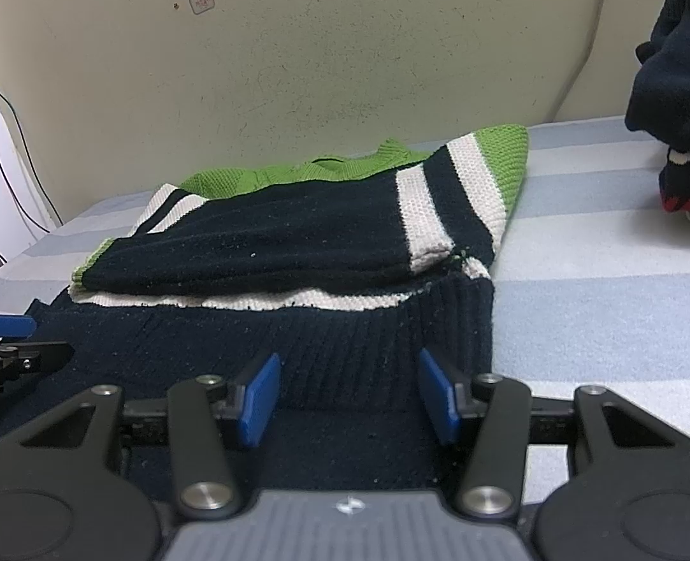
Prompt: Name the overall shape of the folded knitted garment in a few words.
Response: Roughly rectangular, with uneven edges

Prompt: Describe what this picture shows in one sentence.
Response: A dark navy knitted garment with white stripes and green parts lies folded on a striped bed-like surface, with a gripper's black and blue fingers in the foreground.

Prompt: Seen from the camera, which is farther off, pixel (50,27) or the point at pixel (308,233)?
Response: pixel (50,27)

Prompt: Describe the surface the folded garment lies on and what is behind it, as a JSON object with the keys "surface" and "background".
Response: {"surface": "light blue and white striped fabric", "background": "plain cream-coloured wall"}

